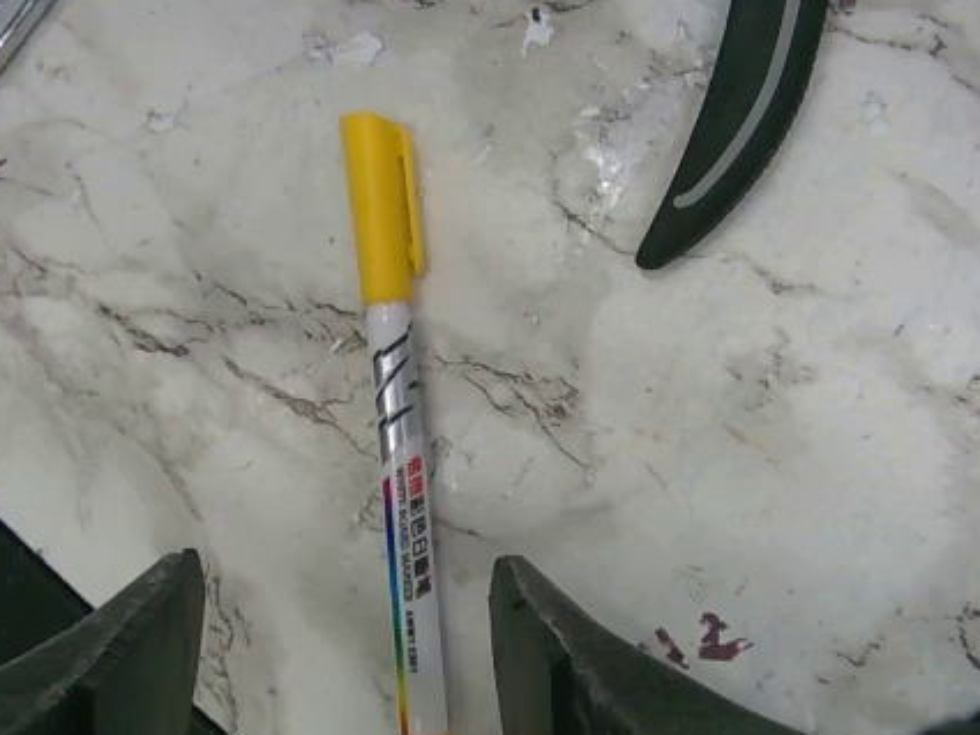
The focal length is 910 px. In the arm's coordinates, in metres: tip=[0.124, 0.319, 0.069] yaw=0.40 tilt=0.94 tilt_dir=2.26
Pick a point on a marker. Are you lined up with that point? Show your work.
Marker: at (379, 144)
Where the gripper would land if it went straight down: (451, 552)
Error right in the image ≈ -0.011 m
Error up in the image ≈ 0.088 m
Image right, in the arm's axes = (cos(yaw), sin(yaw)) = (cos(0.40), sin(0.40)) = (0.921, 0.389)
Image up, in the arm's axes = (-sin(yaw), cos(yaw)) = (-0.389, 0.921)
Move = error right * image right + error up * image up = -0.011 * (0.921, 0.389) + 0.088 * (-0.389, 0.921) = (-0.044, 0.077) m
Goal = tip + move = (0.124, 0.319) + (-0.044, 0.077) = (0.080, 0.396) m
Length of the move = sqrt((-0.044)^2 + 0.077^2) = 0.089 m
Lined up (within 0.02 m)? 0.089 >= 0.02, so no
